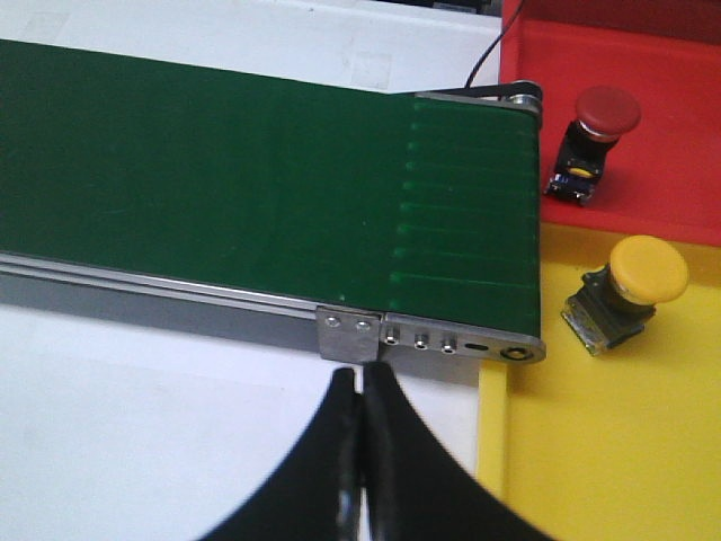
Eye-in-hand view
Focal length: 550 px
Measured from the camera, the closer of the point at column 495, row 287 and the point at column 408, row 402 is the point at column 408, row 402.
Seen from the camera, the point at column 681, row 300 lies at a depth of 36cm.
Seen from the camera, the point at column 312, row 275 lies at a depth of 28cm.
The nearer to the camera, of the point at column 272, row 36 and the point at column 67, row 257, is the point at column 67, row 257.
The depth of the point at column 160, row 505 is 29cm.
